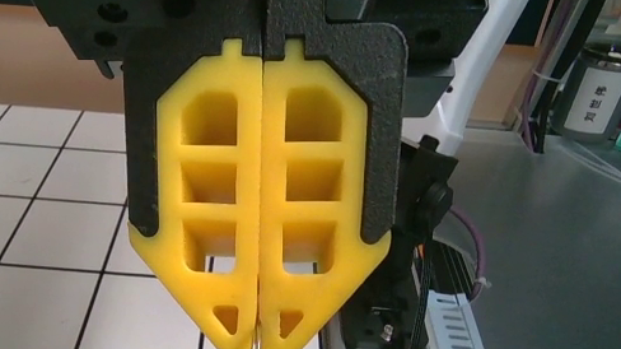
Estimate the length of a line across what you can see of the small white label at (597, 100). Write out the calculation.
Actual size: about 5.2 cm
Endpoints: (576, 91), (615, 108)
Size in pixels = sqrt((615 - 576)^2 + (108 - 91)^2) = 43 px
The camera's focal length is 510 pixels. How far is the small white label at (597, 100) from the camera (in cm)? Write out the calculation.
Distance from the camera = focal length * actual size / size in pixels = 510 * 5.2 / 43 = 61.7 cm
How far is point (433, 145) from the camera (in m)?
0.364
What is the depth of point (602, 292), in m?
0.486
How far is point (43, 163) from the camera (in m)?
0.589
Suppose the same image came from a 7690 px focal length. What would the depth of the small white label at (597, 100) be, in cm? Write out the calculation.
Distance from the camera = focal length * actual size / size in pixels = 7690 * 5.2 / 43 = 930.0 cm
